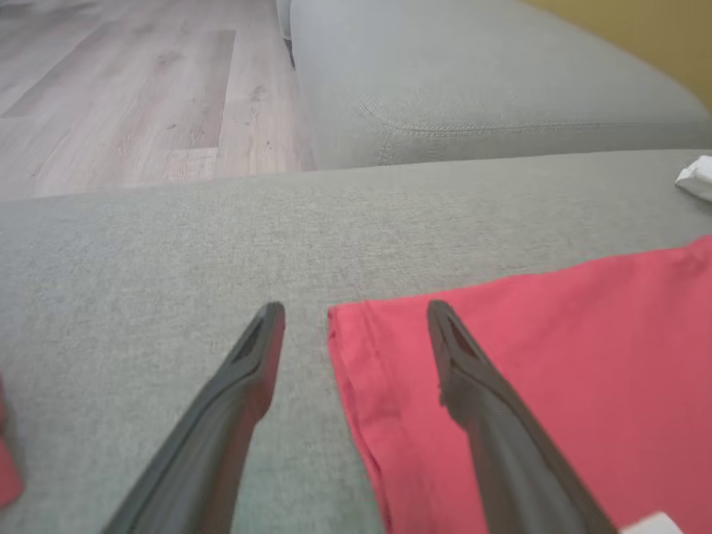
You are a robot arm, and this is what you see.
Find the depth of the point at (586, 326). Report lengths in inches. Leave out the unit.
6.6
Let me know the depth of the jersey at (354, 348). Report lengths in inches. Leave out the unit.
6.2
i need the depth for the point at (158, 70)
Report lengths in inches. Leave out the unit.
56.3
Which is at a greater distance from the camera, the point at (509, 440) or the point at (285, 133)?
point at (285, 133)
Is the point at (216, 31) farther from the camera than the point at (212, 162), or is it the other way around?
point at (216, 31)
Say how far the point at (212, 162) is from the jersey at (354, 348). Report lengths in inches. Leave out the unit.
38.1
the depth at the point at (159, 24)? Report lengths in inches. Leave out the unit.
74.9
